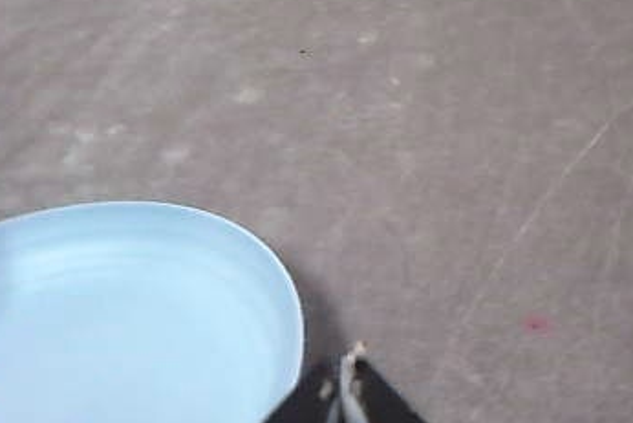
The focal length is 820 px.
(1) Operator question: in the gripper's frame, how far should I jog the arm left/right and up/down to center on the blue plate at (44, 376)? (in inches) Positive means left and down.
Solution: [4, 4]
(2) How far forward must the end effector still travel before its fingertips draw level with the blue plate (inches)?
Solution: 6
